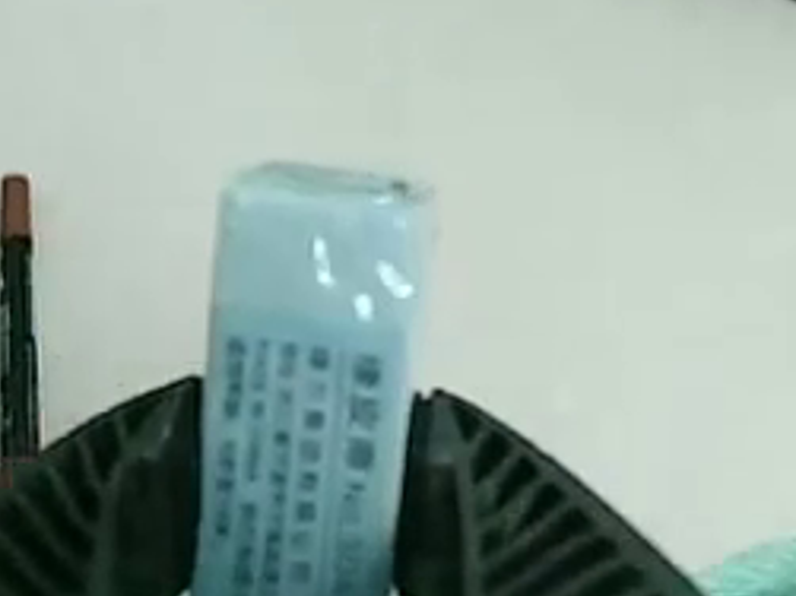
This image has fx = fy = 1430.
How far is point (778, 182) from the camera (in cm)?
43.4
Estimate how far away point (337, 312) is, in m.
0.133
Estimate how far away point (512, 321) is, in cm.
40.5
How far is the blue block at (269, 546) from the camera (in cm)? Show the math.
Actual size ≈ 1.9 cm
Opposite edges: (197, 540), (393, 558)
Apparent size = sqrt((393 - 197)^2 + (558 - 540)^2) = 197 px
Depth = focal length * actual size / apparent size = 1430 * 1.9 / 197 = 13.8 cm
